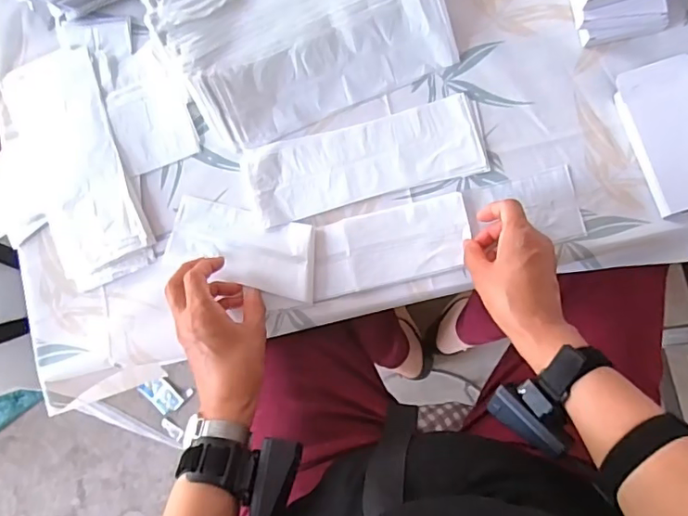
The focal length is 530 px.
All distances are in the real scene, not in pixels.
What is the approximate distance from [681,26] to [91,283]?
2.293ft

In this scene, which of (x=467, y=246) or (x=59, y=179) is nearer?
(x=467, y=246)

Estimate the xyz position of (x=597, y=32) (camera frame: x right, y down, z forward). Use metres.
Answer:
(0.269, -0.240, 0.547)

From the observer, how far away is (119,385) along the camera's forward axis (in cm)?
73.5

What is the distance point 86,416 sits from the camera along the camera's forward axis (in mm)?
1159

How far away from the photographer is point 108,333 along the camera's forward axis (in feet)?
1.92

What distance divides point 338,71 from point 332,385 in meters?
0.34

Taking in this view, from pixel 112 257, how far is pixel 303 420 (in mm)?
268

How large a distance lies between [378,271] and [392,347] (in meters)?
0.37

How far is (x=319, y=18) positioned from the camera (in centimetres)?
56.3

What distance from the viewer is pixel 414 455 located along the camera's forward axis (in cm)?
43.0

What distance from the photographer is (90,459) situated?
111.3 cm

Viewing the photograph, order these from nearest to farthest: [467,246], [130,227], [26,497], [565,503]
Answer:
[565,503] < [467,246] < [130,227] < [26,497]

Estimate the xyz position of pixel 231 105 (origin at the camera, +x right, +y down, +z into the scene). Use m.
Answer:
(-0.119, -0.162, 0.569)

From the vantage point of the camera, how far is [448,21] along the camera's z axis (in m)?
0.56

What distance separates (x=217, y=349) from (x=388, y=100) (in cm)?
32.0

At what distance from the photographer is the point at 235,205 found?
0.59 m

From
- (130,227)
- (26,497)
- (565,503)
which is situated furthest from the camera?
(26,497)

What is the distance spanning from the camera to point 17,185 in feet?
2.02

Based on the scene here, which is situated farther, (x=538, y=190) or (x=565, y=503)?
(x=538, y=190)

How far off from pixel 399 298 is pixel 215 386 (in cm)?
20.2

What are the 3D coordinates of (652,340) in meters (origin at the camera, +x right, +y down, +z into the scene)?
(0.331, 0.088, 0.554)

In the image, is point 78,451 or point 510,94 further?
point 78,451
